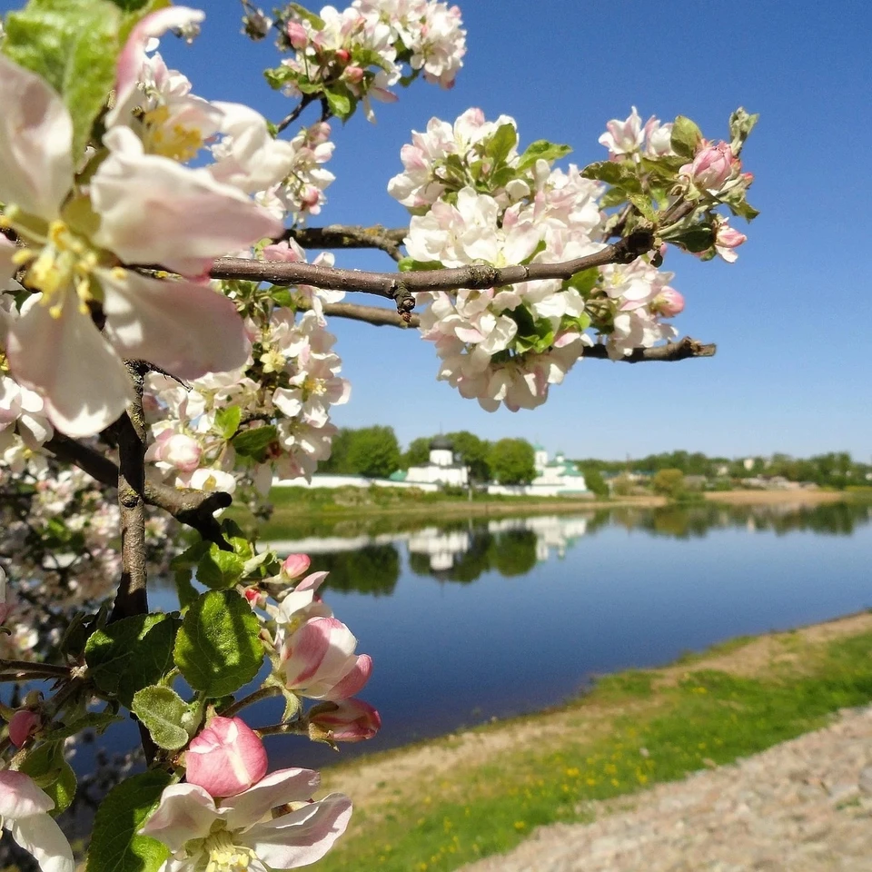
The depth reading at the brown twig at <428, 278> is 0.51 m.
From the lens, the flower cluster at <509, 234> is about 0.52 m away.
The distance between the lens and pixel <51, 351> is 0.50 m.
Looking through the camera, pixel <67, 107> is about 0.49 m away.
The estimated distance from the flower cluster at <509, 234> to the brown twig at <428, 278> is 0.05 m.
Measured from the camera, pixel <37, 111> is 0.49 m away.
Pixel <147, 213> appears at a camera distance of 0.49 m.
